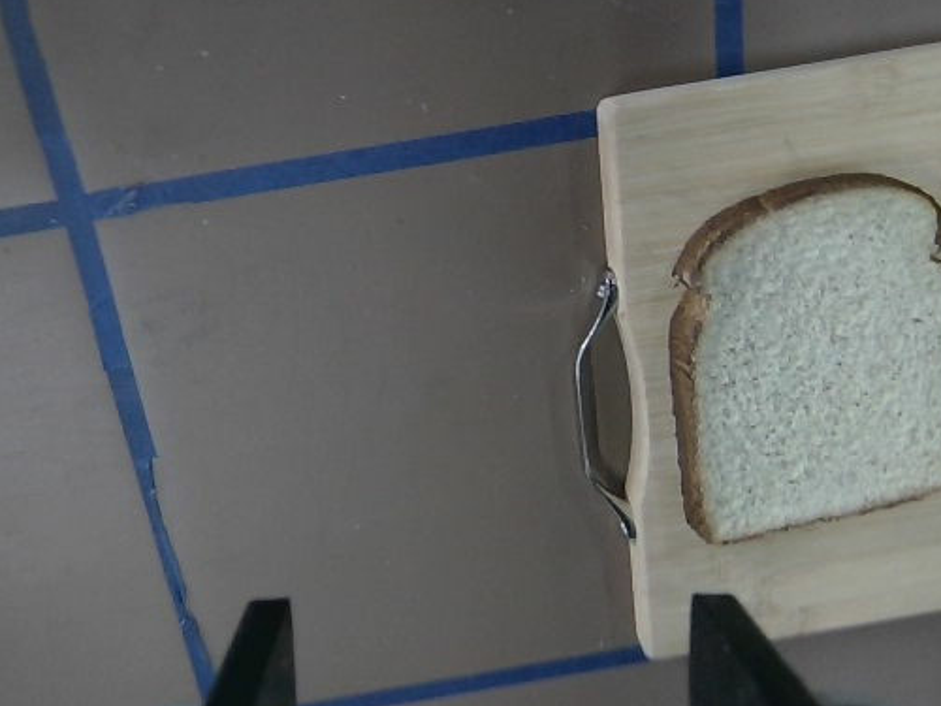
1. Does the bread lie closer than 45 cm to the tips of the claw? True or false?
True
